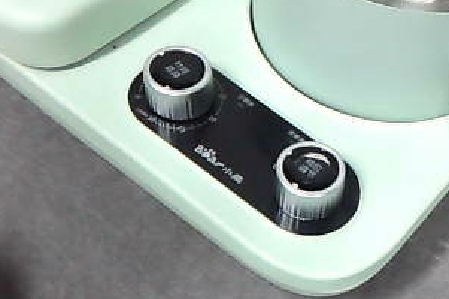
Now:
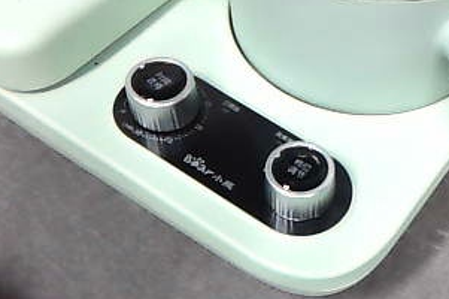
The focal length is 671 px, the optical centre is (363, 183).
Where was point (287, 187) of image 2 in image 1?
[296, 186]
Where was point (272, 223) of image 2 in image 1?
[278, 220]
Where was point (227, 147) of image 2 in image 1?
[239, 141]
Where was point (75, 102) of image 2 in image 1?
[90, 83]
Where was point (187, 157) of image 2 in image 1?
[198, 148]
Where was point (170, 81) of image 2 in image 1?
[188, 71]
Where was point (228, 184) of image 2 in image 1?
[238, 178]
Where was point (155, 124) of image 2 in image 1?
[170, 112]
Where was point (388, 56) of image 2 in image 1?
[407, 64]
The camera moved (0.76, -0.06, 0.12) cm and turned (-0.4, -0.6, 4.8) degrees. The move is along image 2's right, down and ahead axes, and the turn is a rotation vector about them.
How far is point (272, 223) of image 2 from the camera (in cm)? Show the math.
Match in image 1: (278, 220)
Lens distortion: small
Without the rotation = (278, 220) rotated by (0.4, 0.6, -4.8) degrees = (288, 222)
Parallax in x = 288 − 272 = 16 px
Pixels from centre = 288 − 363 = -75 px
Depth = (focal length × move right − pixels from centre × move ahead) / parallax = (671 × 0.76 − (-75) × 0.12) / 16 = (509.96 − (-9)) / 16 = 518.96 / 16 = 32.4 cm
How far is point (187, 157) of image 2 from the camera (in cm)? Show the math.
Match in image 1: (198, 148)
Lens distortion: small
Without the rotation = (198, 148) rotated by (0.4, 0.6, -4.8) degrees = (203, 157)
Parallax in x = 203 − 187 = 16 px
Pixels from centre = 203 − 363 = -160 px
Depth = (focal length × move right − pixels from centre × move ahead) / parallax = (671 × 0.76 − (-160) × 0.12) / 16 = (509.96 − (-19.2)) / 16 = 529.16 / 16 = 33.1 cm
